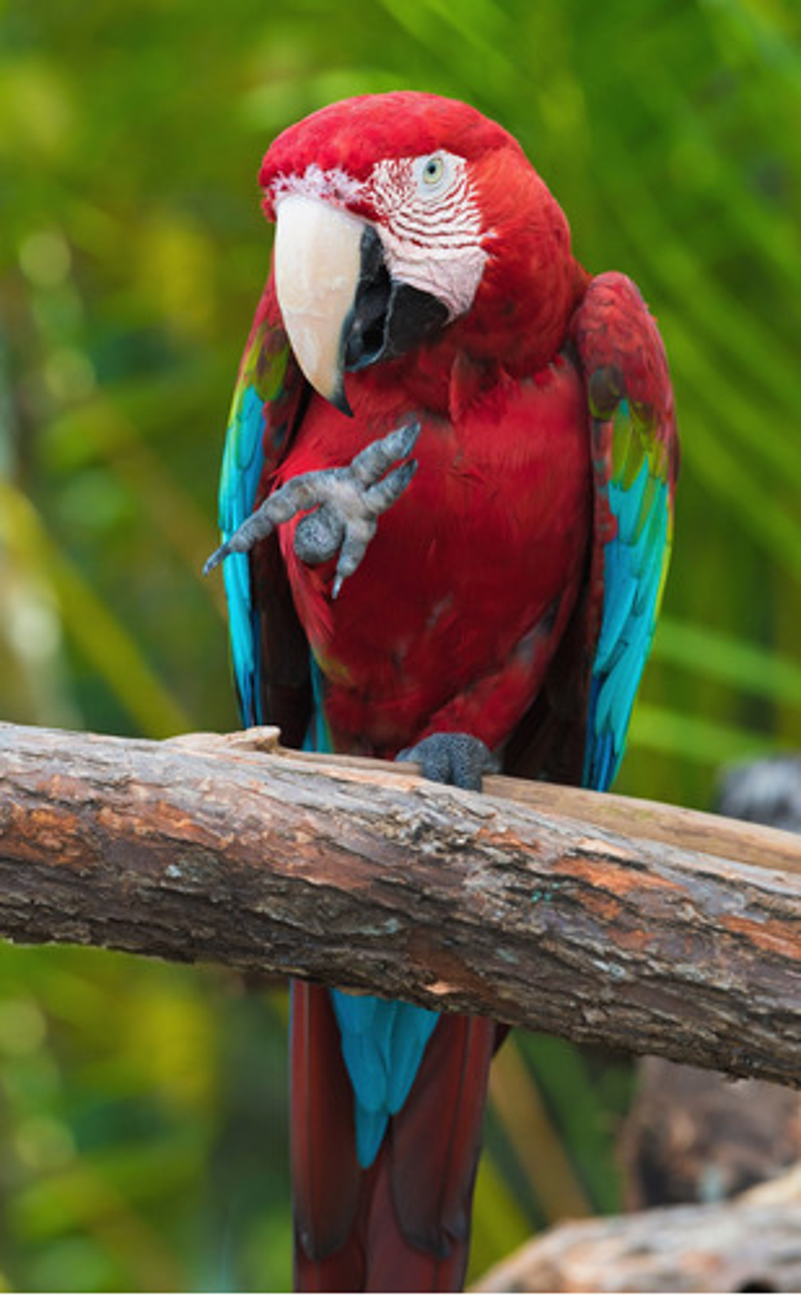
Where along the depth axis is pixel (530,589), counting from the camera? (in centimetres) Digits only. 96.2
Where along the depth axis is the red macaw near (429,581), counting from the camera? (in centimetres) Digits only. 94.6
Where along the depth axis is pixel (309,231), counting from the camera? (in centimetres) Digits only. 85.7
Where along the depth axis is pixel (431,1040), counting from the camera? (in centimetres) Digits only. 103.2
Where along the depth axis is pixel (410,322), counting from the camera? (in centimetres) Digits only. 88.6
